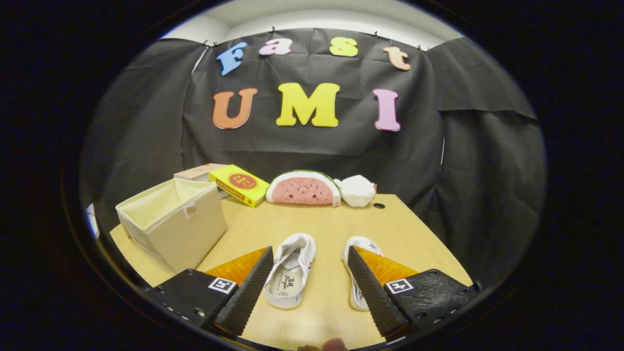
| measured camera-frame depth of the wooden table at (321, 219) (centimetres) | 52.0 |
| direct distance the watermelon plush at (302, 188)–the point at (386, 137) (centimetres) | 60.6 |
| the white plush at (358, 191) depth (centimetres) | 59.4 |
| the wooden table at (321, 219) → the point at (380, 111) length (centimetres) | 74.2 |
